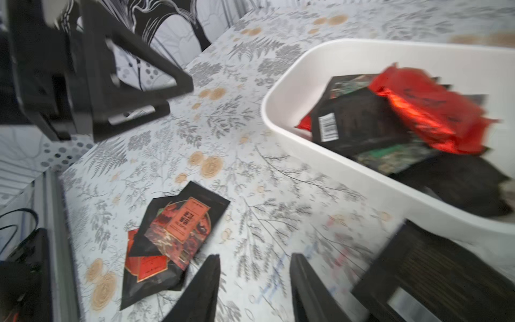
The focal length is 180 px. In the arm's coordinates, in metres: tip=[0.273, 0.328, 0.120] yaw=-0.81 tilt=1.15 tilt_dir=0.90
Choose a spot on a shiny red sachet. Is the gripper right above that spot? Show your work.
Shiny red sachet: at (444, 117)
Where the gripper would land: (289, 286)
Offset right in the picture ≈ 0.148 m
Offset up in the picture ≈ 0.097 m
Picture right, in the arm's axes = (cos(yaw), sin(yaw)) = (cos(-0.81), sin(-0.81)) = (0.689, -0.724)
Picture up, in the arm's axes = (-sin(yaw), cos(yaw)) = (0.724, 0.689)
Move = offset right * picture right + offset up * picture up = 0.148 * (0.689, -0.724) + 0.097 * (0.724, 0.689) = (0.172, -0.040) m
Goal = tip + move = (0.273, 0.328) + (0.172, -0.040) = (0.445, 0.288) m
Length of the move = sqrt(0.172^2 + (-0.040)^2) = 0.177 m
Lined up (within 0.02 m)? 0.177 >= 0.02, so no
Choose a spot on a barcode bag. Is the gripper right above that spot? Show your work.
Barcode bag: at (426, 281)
Where the gripper would land: (289, 286)
Offset right in the picture ≈ 0.107 m
Offset up in the picture ≈ -0.001 m
Picture right, in the arm's axes = (cos(yaw), sin(yaw)) = (cos(-0.81), sin(-0.81)) = (0.689, -0.724)
Picture up, in the arm's axes = (-sin(yaw), cos(yaw)) = (0.724, 0.689)
Move = offset right * picture right + offset up * picture up = 0.107 * (0.689, -0.724) + (-0.001) * (0.724, 0.689) = (0.073, -0.078) m
Goal = tip + move = (0.273, 0.328) + (0.073, -0.078) = (0.346, 0.250) m
Length of the move = sqrt(0.073^2 + (-0.078)^2) = 0.107 m
Lined up (within 0.02 m)? 0.107 >= 0.02, so no
